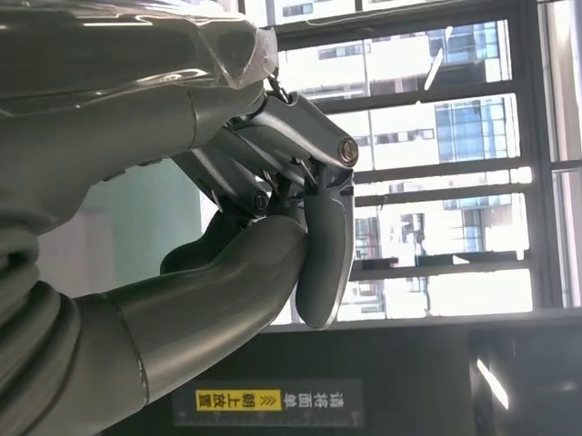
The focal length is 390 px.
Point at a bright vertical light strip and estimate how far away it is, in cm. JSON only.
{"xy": [492, 381], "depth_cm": 34.9}
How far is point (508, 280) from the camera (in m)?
2.013
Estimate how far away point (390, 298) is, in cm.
214.0
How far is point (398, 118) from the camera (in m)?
2.158
